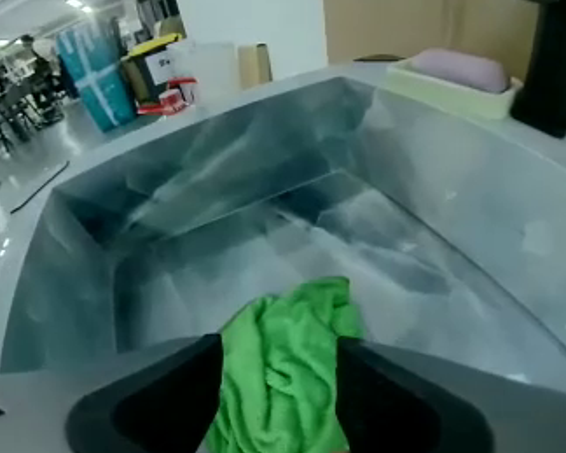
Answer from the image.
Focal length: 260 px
<question>What is the depth separation between point (517, 181) and point (257, 296), the farther of the two? Use inches. Just the number.</question>
<answer>3</answer>
<question>Please tell me the depth of point (350, 301) as seen from the camera. Use inches. Just the number.</question>
<answer>8</answer>
<question>Which of these is closer to the viewer: the green towel at (280, 417) or point (217, 298)?</question>
<answer>green towel at (280, 417)</answer>
<question>Distance from camera: which is greater, point (390, 42) or point (161, 72)?</question>
<answer>point (161, 72)</answer>
<question>Report the depth value at point (48, 240). Use inches. Just the number.</question>
<answer>7</answer>
<question>I need the actual distance from point (257, 296) to the green towel at (280, 417), not the on-screen one. Use inches. Just the number.</question>
<answer>4</answer>
